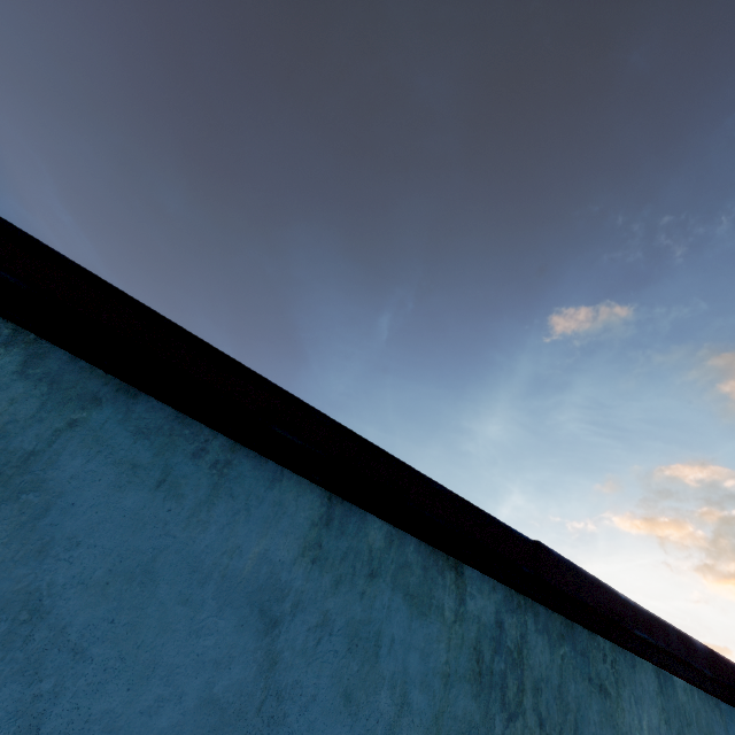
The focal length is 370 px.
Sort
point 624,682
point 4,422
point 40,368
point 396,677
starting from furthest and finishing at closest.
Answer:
point 624,682
point 396,677
point 40,368
point 4,422

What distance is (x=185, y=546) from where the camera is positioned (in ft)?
4.02

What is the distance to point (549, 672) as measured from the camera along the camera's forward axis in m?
1.85

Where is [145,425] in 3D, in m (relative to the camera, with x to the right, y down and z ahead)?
(-0.78, 0.20, 1.29)

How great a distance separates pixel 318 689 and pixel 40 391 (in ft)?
4.48

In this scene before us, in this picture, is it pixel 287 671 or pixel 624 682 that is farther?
pixel 624 682

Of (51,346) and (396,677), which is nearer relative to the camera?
(51,346)

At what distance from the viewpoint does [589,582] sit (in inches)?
84.3

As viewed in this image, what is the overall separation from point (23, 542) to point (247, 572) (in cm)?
64

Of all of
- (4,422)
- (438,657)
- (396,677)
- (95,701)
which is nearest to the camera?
(95,701)

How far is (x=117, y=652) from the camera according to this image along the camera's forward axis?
3.43 feet

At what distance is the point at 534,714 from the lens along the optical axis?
171 centimetres

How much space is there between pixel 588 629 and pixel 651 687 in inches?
24.9

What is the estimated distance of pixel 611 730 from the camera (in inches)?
75.8

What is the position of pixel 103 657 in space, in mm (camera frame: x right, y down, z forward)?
(-735, 809, 1025)

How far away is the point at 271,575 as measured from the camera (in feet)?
4.37

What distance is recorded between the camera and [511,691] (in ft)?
5.54

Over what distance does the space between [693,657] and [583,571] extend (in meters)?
1.18

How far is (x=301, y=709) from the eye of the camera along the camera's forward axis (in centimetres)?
123

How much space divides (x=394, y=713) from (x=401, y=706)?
4 centimetres

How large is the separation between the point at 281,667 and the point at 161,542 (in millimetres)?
589

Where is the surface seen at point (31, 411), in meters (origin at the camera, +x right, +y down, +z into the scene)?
(-1.04, 0.14, 1.14)
